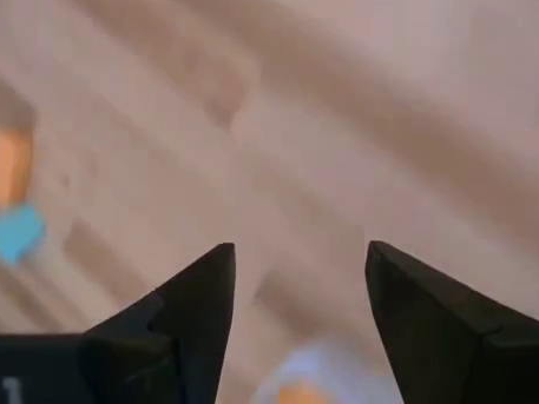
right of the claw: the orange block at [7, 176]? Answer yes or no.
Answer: No.
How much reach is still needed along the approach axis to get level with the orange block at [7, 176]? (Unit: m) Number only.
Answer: 0.208
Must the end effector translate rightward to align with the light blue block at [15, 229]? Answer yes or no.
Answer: No.
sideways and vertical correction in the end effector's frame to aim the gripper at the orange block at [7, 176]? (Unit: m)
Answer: 0.228 to the left; 0.041 down
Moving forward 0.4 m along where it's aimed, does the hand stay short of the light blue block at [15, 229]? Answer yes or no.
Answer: No.
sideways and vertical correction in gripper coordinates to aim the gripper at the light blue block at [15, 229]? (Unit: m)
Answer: 0.224 to the left; 0.085 down
